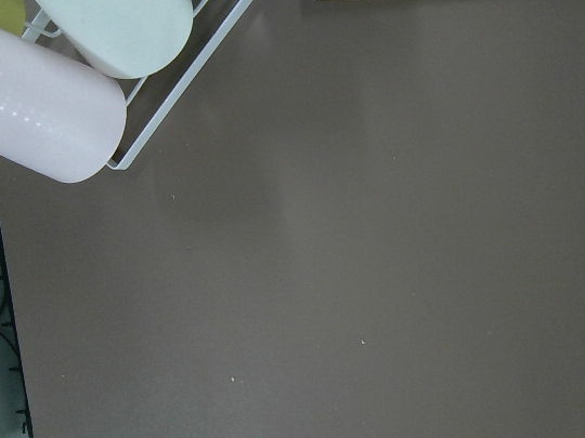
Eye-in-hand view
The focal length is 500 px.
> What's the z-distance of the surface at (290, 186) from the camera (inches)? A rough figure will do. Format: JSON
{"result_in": 15}
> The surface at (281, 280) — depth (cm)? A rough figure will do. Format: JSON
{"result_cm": 39}
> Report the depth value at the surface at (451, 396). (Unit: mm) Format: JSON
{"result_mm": 369}
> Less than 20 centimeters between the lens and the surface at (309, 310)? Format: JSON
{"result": false}
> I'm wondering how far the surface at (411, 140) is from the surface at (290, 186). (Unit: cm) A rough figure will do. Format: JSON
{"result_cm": 10}
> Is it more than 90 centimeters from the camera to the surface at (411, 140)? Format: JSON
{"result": false}
